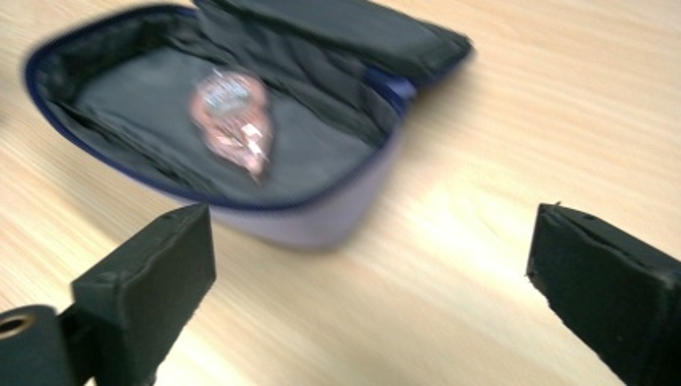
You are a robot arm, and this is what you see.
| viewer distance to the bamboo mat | Not in view |
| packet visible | Yes |
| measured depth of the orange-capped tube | Not in the image |
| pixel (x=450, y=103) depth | 242 millimeters |
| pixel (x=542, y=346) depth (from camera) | 162 millimeters |
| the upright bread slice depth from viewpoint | No upright bread slice visible |
